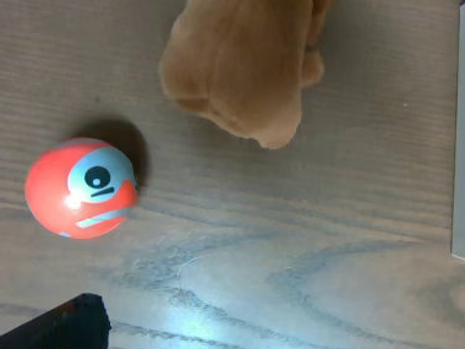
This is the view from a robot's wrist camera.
1. Starting from the brown plush toy at (241, 59), which way in the image do you go to reach the round red-and-blue toy at (81, 183): up or down?
down
2. Moving the brown plush toy at (241, 59) toward the round red-and-blue toy at (81, 183): is that a move to the left or to the right in this view?
left
